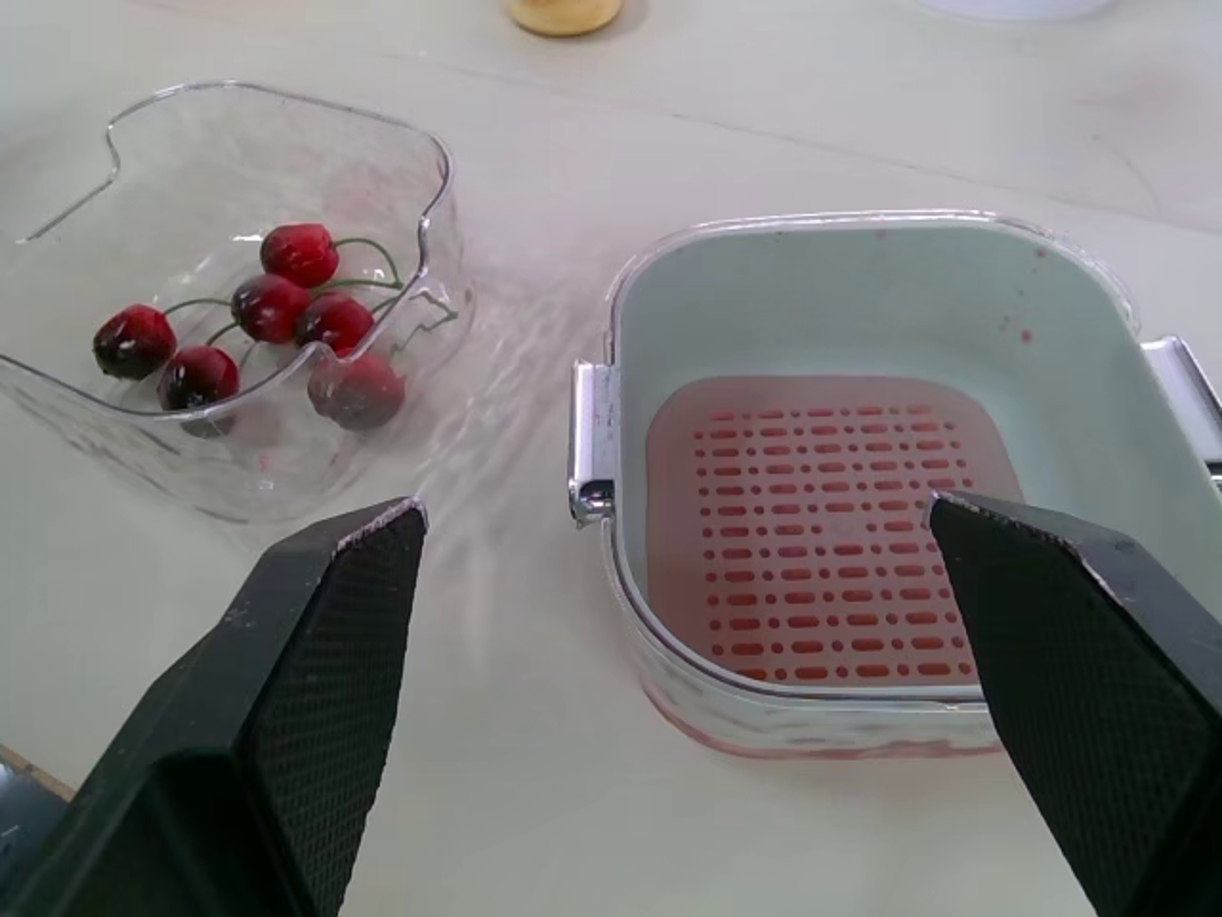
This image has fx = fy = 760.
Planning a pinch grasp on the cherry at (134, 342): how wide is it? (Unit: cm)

~3.0 cm

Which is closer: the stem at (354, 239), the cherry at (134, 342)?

the cherry

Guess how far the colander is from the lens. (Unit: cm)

~27.4 cm

